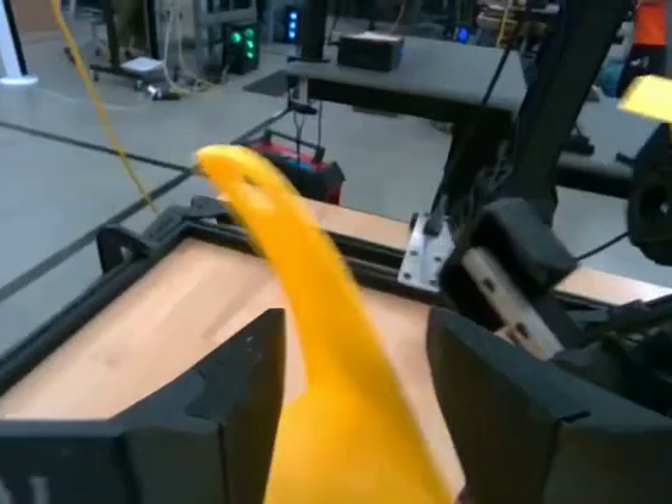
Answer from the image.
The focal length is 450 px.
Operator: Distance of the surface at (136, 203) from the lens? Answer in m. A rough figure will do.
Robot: 2.29 m.
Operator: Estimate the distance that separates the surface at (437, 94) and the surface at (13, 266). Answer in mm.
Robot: 1820 mm.
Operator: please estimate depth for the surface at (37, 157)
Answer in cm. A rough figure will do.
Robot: 261 cm.
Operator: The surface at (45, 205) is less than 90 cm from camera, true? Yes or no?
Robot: No.
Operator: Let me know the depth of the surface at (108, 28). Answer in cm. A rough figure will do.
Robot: 378 cm.
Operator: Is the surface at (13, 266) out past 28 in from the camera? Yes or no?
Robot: Yes.
